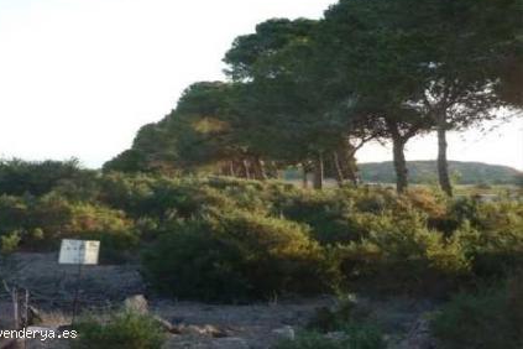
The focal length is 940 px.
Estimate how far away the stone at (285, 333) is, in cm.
970.3
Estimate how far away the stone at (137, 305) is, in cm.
1122.7
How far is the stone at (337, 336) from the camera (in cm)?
860.2
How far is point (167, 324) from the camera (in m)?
9.906
